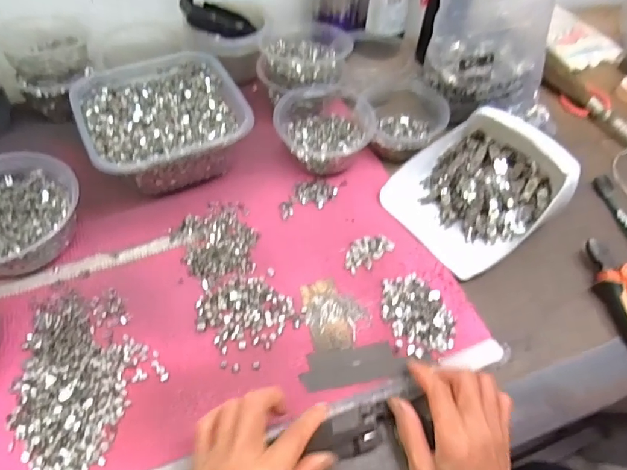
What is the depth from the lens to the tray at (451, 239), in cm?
50.8
